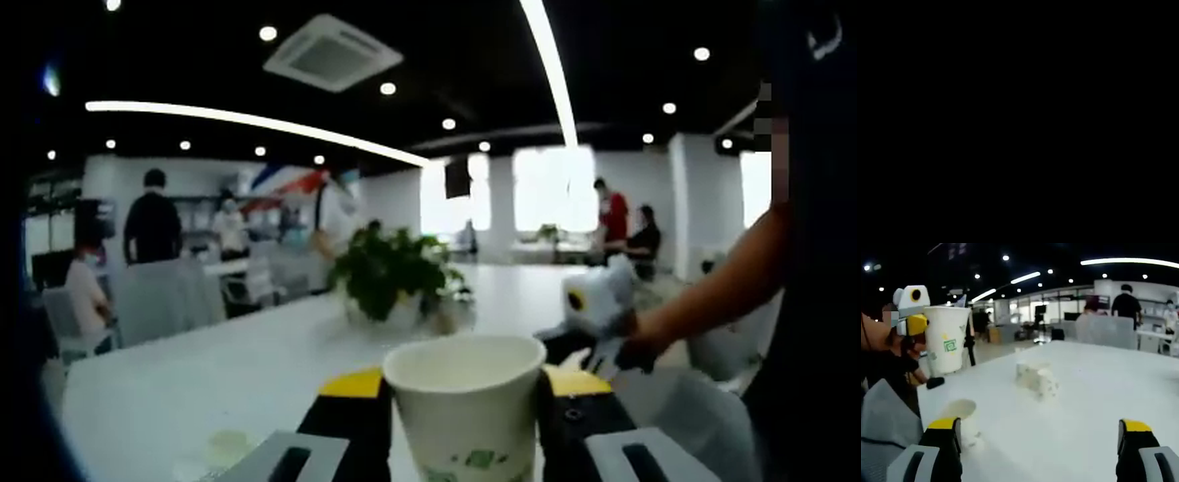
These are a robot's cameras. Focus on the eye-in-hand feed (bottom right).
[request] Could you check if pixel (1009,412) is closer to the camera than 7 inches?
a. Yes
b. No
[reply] b
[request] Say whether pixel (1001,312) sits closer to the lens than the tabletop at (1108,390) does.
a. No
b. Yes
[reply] a
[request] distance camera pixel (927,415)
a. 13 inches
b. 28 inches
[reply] a
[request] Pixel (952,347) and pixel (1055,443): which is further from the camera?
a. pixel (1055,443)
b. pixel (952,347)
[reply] a
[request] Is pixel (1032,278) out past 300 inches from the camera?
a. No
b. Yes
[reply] a
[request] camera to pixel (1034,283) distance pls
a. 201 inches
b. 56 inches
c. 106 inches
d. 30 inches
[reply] a
